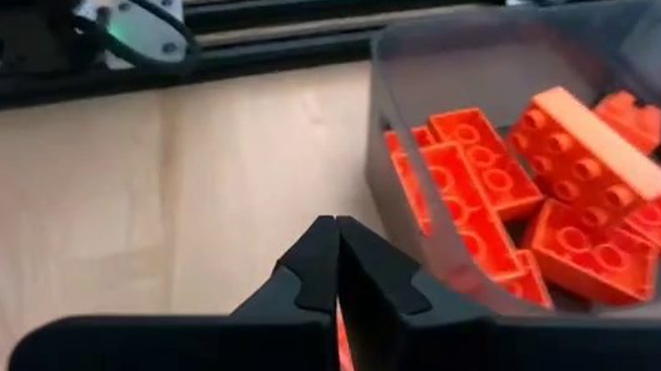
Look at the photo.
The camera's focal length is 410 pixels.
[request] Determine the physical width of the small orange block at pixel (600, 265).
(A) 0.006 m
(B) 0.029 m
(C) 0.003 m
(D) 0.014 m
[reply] B
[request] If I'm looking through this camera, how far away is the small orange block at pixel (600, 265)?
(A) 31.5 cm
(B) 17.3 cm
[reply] B
